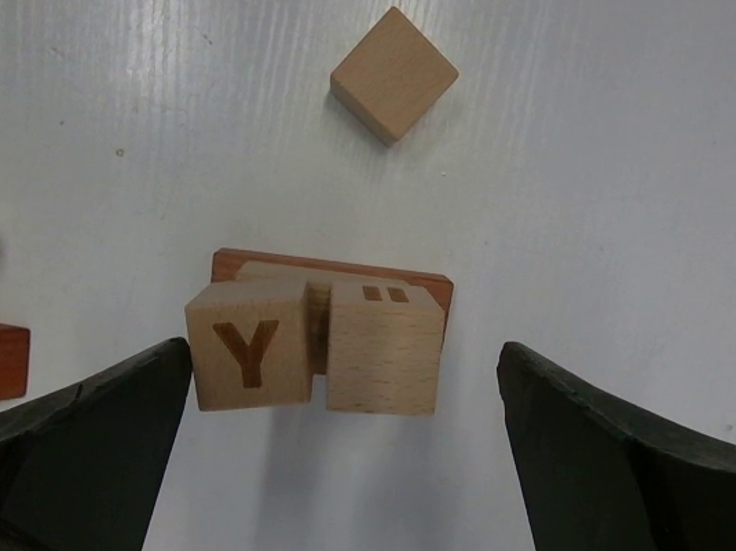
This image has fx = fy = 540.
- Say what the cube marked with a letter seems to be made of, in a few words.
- Light-coloured wood
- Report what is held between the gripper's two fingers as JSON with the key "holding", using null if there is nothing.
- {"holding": null}
- In this photo, does the reddish slab located at (323, 263) lie less than 4.6 in from the point the shot was taken from?
- no
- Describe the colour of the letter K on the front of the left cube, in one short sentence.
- The letter on that cube is a Y, not a K, and it is dark brown.
- Quick check: how far is the spot at (10, 542) from the reddish slab located at (323, 263)? Round it. Tell me briefly.
- Somewhere around 6 in.
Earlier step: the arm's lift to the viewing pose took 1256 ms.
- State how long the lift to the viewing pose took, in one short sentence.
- The lift to the viewing pose took 1256 ms.
